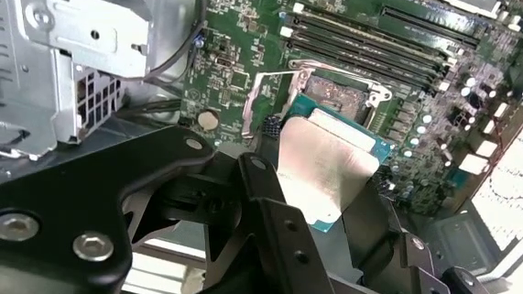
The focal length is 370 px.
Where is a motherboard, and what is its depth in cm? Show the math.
Pixel: (408, 55)
Edges: (208, 1), (501, 99)
Size in pixels = sqrt((501 - 208)^2 + (99 - 1)^2) = 309 px
Real size: about 28.2 cm
Distance from the camera = focal length * real size / size in pixels = 370 * 28.2 / 309 = 33.8 cm
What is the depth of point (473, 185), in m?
0.368
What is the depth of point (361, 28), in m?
0.315
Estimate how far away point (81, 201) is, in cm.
7.0
